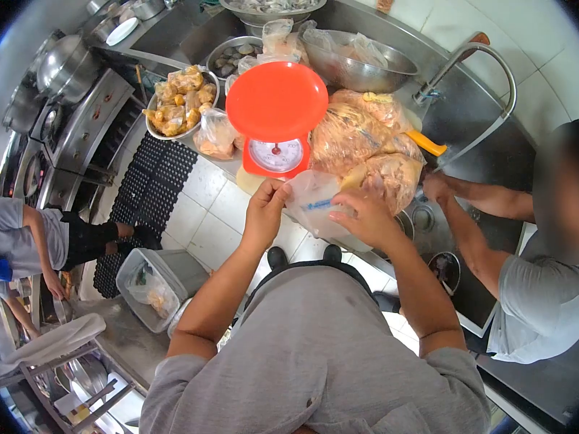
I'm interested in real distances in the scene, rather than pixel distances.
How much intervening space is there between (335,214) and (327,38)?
41.9 centimetres

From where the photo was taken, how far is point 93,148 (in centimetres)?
97.8

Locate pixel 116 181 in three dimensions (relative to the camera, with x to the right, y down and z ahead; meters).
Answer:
(-1.390, -0.292, 1.370)

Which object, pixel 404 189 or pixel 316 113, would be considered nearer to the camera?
pixel 316 113

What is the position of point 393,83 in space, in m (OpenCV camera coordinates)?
(0.229, -0.297, 0.390)

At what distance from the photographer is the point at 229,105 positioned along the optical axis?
327mm

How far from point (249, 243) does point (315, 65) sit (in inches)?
16.10

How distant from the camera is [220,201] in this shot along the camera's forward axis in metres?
1.360

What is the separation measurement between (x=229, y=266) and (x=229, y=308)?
0.242 feet

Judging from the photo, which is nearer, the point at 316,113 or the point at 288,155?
the point at 316,113

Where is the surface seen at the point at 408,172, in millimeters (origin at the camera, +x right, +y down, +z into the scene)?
(241, -91, 398)

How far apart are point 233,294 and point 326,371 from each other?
7.98 inches

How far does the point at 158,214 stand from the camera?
136.9cm

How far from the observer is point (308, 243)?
1353 millimetres

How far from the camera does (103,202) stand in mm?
1362

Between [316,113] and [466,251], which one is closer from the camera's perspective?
[316,113]

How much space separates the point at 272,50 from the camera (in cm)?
37.8

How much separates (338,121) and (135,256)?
3.573ft

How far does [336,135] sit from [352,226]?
17.9 cm

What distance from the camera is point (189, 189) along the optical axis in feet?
4.550

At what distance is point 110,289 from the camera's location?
1.372 metres
